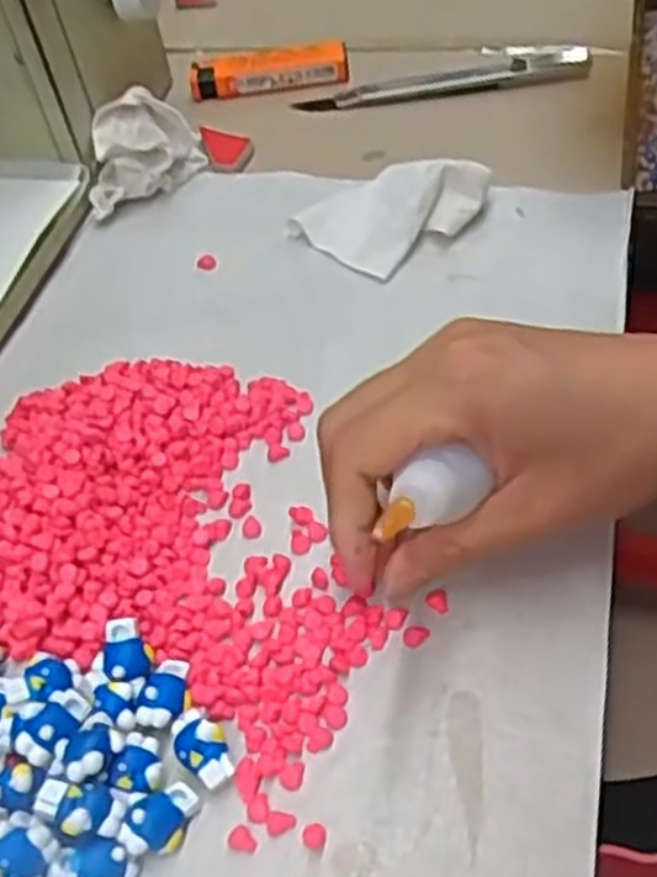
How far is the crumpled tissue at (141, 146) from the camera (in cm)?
42.4
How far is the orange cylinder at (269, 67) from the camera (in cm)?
48.1
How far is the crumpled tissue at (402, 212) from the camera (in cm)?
39.3
